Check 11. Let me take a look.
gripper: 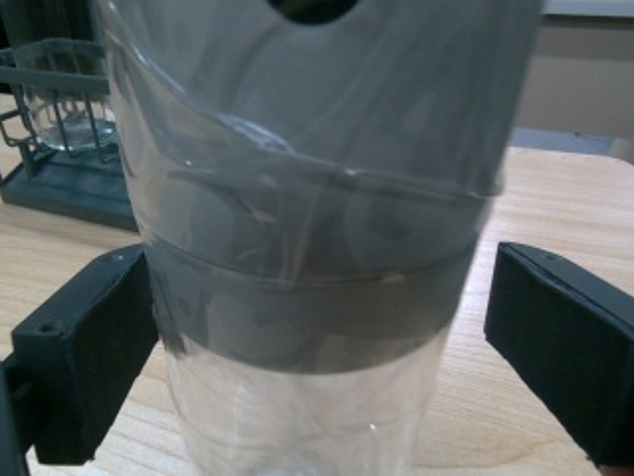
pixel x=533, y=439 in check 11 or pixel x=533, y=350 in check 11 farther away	pixel x=533, y=439 in check 11
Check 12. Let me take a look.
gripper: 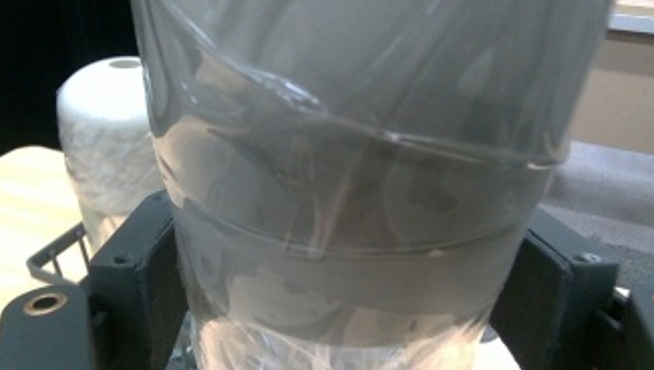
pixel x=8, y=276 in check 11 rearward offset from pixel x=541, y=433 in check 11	0.059 meters
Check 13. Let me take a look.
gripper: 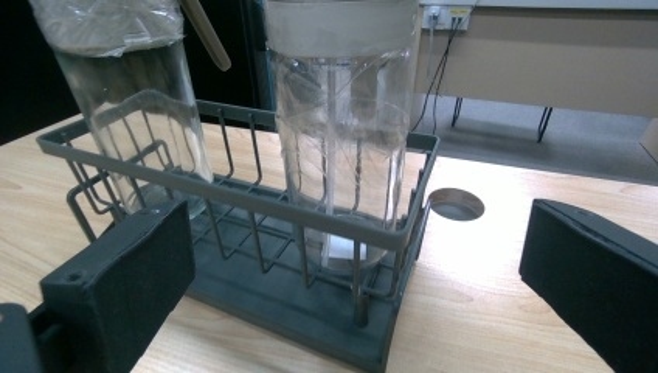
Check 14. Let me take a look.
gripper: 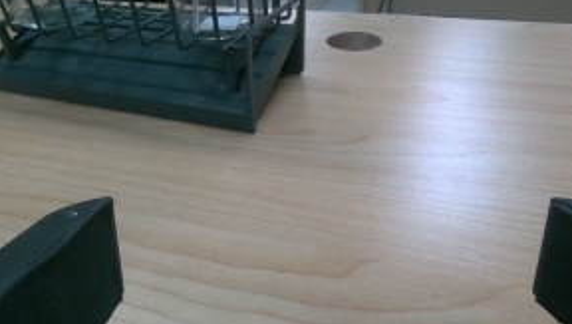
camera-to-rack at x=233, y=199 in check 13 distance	0.154 meters
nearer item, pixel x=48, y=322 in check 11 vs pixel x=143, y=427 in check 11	pixel x=48, y=322 in check 11
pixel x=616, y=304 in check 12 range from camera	0.075 meters
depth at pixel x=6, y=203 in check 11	0.312 meters
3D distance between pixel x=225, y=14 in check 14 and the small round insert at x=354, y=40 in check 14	0.162 meters
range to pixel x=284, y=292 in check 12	0.062 meters
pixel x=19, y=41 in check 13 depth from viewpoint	0.883 meters
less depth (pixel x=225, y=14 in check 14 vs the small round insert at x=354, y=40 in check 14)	pixel x=225, y=14 in check 14
